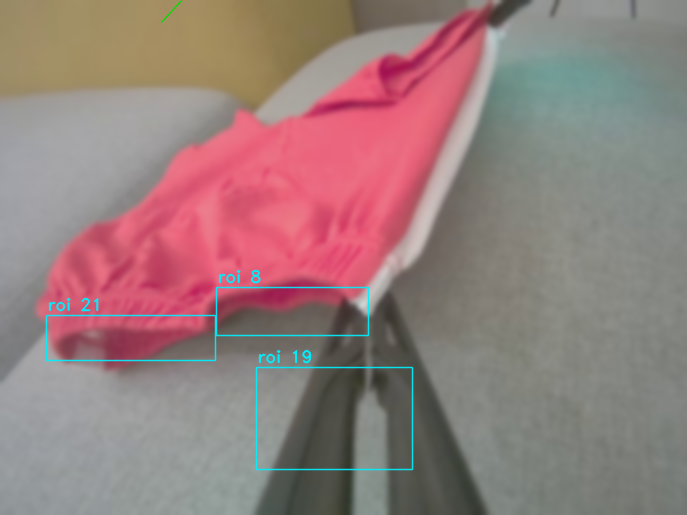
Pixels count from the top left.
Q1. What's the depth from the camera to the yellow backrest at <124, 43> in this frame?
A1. 67.0 centimeters.

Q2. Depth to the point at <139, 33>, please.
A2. 63.8 centimeters.

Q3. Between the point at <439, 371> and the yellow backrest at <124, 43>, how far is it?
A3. 81.8 centimeters.

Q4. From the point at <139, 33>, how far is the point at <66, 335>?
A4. 67.8 centimeters.

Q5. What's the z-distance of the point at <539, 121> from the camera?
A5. 25.6 centimeters.

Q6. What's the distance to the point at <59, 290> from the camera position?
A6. 17.8 centimeters.

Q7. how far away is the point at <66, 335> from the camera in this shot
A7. 16.5 centimeters.

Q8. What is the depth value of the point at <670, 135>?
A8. 22.8 centimeters.

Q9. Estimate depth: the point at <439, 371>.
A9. 14.9 centimeters.

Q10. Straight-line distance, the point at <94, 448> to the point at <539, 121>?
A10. 34.2 centimeters.

